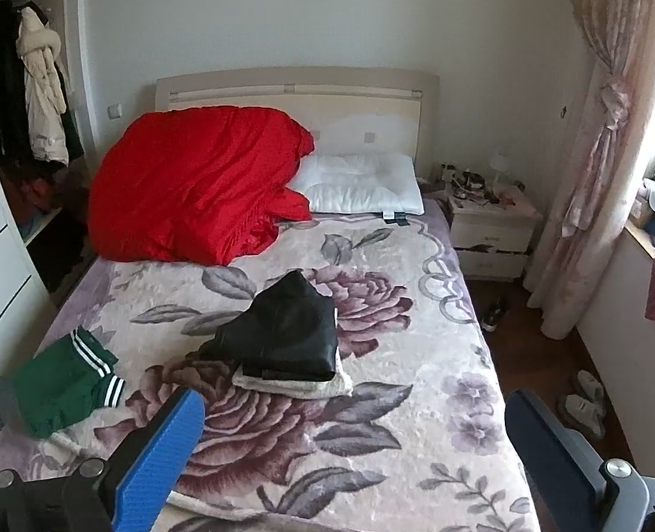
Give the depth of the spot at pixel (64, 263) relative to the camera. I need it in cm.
166.4 cm from the camera.
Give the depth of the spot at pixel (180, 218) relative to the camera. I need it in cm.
112.9 cm from the camera.
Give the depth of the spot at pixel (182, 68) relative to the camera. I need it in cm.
144.1 cm from the camera.
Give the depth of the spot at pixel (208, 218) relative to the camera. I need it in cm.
112.3 cm from the camera.
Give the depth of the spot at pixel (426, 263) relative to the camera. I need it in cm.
116.0 cm from the camera.
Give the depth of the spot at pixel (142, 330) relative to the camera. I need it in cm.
91.8 cm from the camera.
